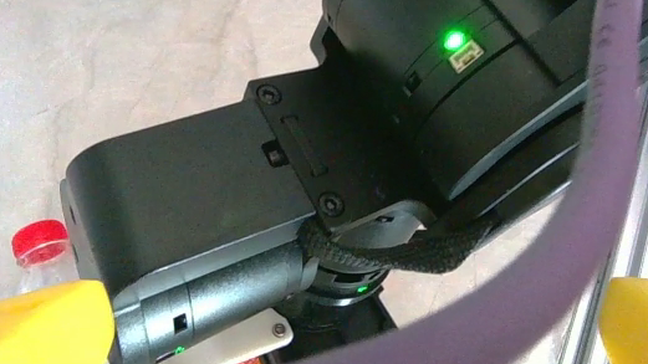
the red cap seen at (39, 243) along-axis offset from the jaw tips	184mm
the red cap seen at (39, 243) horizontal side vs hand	Left
